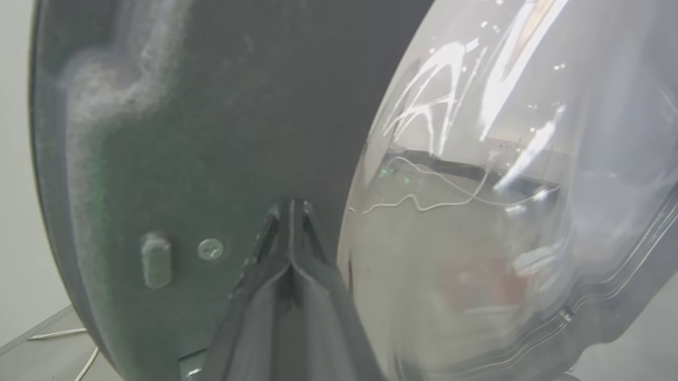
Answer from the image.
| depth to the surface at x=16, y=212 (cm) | 56.2 |
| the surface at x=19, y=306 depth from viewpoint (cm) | 63.7 |
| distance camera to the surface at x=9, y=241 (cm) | 57.4 |
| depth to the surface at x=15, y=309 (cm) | 63.1 |
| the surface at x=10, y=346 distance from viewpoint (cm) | 66.6 |
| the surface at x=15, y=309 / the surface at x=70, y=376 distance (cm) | 18.1 |
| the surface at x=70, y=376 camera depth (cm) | 63.7 |
